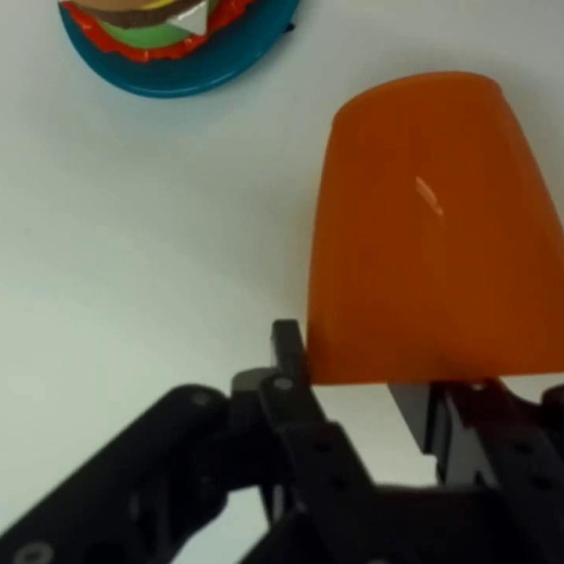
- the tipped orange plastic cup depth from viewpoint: 13.7 cm
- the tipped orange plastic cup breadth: 6.2 cm
